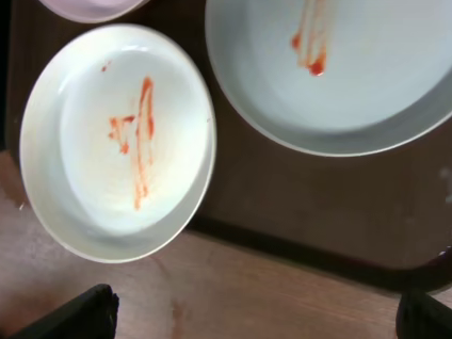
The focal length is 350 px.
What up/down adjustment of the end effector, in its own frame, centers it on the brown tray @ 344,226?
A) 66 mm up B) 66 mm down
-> B) 66 mm down
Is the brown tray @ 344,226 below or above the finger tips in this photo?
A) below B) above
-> B) above
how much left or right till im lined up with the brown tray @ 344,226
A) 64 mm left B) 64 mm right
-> B) 64 mm right
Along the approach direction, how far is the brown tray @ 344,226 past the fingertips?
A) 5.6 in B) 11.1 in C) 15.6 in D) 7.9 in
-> A) 5.6 in
